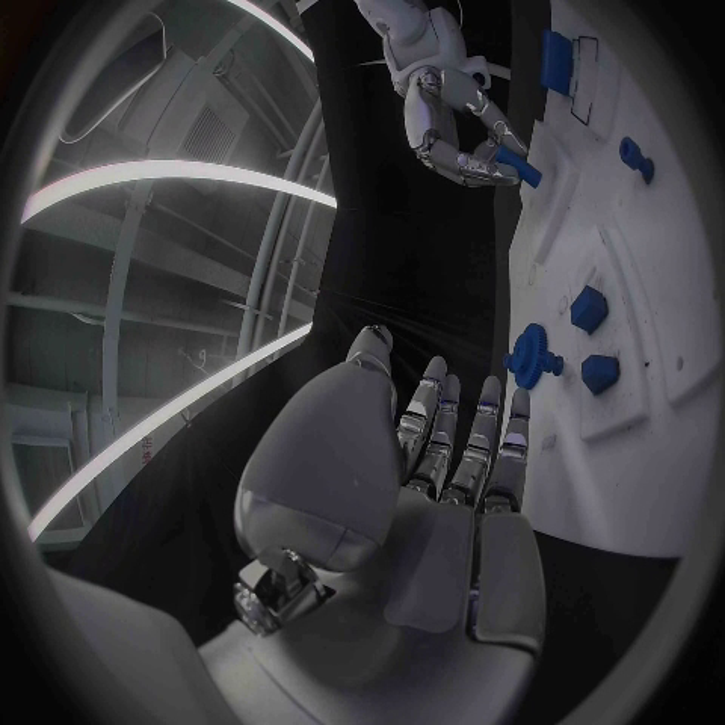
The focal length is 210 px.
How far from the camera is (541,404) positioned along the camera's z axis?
0.471 ft

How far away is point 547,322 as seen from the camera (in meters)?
0.153

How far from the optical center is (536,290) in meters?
0.182

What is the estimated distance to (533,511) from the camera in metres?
0.111

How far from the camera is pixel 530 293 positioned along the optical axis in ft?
0.654

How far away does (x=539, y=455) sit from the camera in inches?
4.99

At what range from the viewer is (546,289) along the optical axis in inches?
6.36
